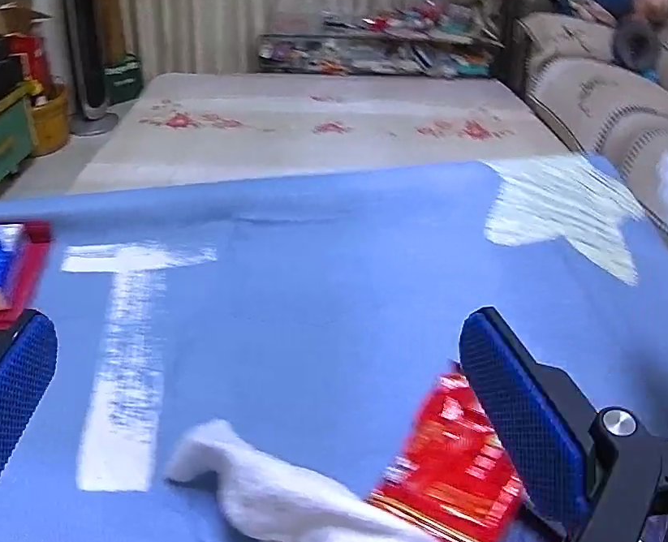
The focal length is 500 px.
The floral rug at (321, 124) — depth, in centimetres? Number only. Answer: 188.1
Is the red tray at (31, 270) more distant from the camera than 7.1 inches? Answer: Yep
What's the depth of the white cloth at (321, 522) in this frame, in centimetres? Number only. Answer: 19.4
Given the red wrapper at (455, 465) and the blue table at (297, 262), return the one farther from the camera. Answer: blue table
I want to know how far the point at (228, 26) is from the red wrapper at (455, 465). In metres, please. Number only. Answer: 2.780
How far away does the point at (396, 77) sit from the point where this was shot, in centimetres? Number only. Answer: 237.2
